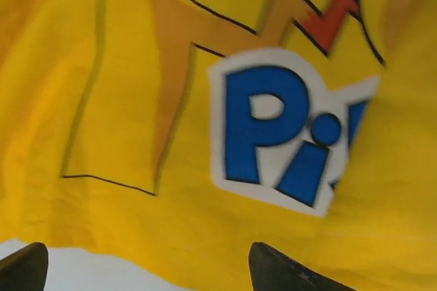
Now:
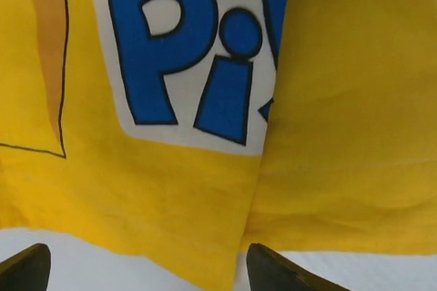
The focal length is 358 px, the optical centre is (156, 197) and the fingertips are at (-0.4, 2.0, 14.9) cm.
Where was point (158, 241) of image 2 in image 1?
[218, 277]
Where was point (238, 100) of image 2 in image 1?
[313, 174]
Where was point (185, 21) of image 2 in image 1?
[282, 113]
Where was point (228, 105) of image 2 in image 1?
[304, 176]
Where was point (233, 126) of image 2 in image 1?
[306, 192]
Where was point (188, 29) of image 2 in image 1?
[284, 119]
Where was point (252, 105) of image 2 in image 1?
[324, 179]
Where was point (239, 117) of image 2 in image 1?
[312, 187]
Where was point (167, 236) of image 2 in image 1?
[229, 272]
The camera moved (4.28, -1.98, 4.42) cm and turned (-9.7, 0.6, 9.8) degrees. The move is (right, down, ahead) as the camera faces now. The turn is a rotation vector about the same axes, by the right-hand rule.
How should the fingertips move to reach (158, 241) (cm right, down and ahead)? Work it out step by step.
Same point in image 1: (218, 277)
Lens distortion: small
Without the rotation = (218, 277) rotated by (9.7, -0.6, -9.8) degrees = (220, 204)
Parallax in x = 220 - 158 = 62 px
Pixels from centre = 220 - 156 = 64 px
Depth = (focal length * move right - pixels from centre * move ahead) / parallax = (358 * 4.28 - 64 * 4.42) / 62 = (1532.24 - 282.88) / 62 = 1249.36 / 62 = 20.2 cm
Right of the camera = (x - centre x) * depth / focal length = (158 - 156) * 20.2 / 358 = 0.1 cm
Down from the camera = (y - centre y) * depth / focal length = (241 - 197) * 20.2 / 358 = 2.5 cm
From the fingertips = (right, down, depth) - fingertips = (0.1, 2.5, 20.2) - (-0.4, 2.0, 14.9) = (0.5, 0.5, 5.3) cm
Would closing now pinch that exact spot? no
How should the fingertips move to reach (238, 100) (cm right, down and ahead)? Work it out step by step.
Same point in image 1: (313, 174)
Lens distortion: small
Without the rotation = (313, 174) rotated by (9.7, -0.6, -9.8) degrees = (302, 85)
Parallax in x = 302 - 238 = 64 px
Pixels from centre = 302 - 156 = 146 px
Depth = (focal length * move right - pixels from centre * move ahead) / parallax = (358 * 4.28 - 146 * 4.42) / 64 = (1532.24 - 645.32) / 64 = 886.92 / 64 = 13.9 cm
Right of the camera = (x - centre x) * depth / focal length = (238 - 156) * 13.9 / 358 = 3.2 cm
Down from the camera = (y - centre y) * depth / focal length = (100 - 197) * 13.9 / 358 = -3.8 cm
From the fingertips = (right, down, depth) - fingertips = (3.2, -3.8, 13.9) - (-0.4, 2.0, 14.9) = (3.6, -5.8, -1.0) cm
Would closing now pinch that exact spot? no
